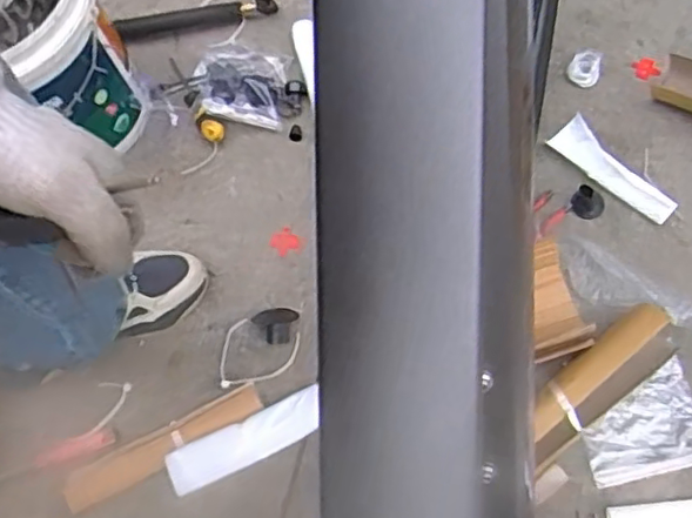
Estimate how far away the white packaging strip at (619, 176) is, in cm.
99.6
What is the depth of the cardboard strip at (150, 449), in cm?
86.2
